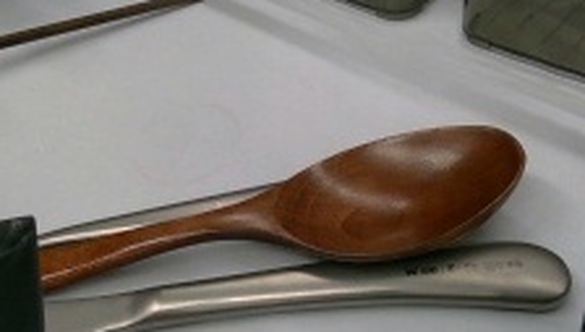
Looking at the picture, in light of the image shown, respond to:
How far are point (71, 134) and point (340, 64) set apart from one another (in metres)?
0.105

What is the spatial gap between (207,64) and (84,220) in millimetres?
82

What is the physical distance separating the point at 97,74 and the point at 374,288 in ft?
0.498

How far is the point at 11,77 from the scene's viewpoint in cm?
24.4

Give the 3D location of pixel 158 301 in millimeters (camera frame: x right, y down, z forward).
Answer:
(-36, 37, 149)

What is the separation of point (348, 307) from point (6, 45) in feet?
0.655

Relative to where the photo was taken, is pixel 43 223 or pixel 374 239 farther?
pixel 43 223

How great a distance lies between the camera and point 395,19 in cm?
22.6

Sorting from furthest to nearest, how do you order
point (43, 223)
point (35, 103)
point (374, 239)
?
1. point (35, 103)
2. point (43, 223)
3. point (374, 239)

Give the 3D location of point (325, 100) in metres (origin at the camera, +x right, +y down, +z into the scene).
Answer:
(0.011, -0.023, 0.201)

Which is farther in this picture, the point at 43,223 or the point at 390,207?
the point at 43,223

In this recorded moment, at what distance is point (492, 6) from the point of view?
0.195m

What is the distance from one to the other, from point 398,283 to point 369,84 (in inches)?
3.25

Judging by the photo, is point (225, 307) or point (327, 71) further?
point (327, 71)

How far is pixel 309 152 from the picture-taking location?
0.186 metres

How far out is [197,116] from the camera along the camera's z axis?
0.206 metres

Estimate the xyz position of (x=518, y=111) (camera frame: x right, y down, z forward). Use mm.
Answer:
(71, -17, 185)

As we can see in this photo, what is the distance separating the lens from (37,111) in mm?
224

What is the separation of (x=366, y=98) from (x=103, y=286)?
107mm

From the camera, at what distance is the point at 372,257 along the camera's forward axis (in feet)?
0.469

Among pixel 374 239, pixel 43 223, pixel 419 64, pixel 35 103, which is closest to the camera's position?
pixel 374 239

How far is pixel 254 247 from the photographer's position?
0.535 ft

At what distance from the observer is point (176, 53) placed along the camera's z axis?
235 mm
